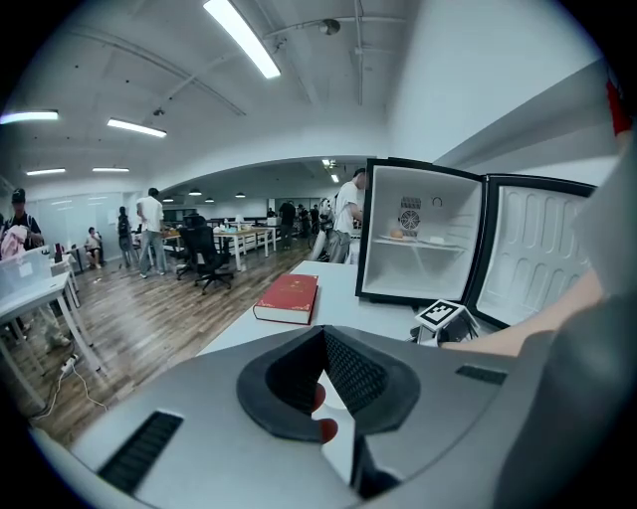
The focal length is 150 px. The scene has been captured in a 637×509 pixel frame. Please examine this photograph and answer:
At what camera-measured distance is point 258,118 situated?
7.609 ft

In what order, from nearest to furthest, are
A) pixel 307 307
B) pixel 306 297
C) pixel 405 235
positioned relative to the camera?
1. pixel 307 307
2. pixel 306 297
3. pixel 405 235

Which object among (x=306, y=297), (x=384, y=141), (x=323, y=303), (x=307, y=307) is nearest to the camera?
(x=307, y=307)

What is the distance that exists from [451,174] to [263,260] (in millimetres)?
3699

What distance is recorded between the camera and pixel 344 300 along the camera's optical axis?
56.2 centimetres

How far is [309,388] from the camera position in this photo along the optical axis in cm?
8.2

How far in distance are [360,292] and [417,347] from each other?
0.464 m

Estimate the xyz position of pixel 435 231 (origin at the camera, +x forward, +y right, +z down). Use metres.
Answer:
(0.581, 0.514, -0.100)

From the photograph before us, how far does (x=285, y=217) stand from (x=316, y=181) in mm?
1414

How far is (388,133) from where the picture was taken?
190.6 cm

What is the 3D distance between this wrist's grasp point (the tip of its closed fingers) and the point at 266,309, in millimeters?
372

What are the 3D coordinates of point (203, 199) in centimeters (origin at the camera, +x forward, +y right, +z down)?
(404.7, -384.4, -176.9)

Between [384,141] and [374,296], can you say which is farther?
[384,141]

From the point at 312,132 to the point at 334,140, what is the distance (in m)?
0.452

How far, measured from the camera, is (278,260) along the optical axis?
3.583 metres

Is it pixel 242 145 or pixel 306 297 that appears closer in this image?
pixel 306 297

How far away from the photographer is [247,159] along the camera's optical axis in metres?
2.626

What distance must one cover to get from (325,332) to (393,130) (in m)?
2.570

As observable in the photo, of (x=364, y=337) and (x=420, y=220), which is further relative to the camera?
(x=420, y=220)

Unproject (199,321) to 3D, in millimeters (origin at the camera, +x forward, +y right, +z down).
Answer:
(1307, -1333, 753)

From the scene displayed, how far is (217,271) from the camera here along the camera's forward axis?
244.9cm

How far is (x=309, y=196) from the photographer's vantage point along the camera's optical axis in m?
4.376

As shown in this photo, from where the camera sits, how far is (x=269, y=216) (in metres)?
4.343

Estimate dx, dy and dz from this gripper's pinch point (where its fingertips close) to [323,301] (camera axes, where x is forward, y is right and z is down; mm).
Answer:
(441, 3, 129)

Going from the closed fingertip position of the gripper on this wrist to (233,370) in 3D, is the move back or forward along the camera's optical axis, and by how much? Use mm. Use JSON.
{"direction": "back", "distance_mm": 58}

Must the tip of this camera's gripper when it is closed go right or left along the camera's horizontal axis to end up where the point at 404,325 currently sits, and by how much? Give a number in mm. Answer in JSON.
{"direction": "right", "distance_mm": 251}

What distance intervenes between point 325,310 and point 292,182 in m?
4.588
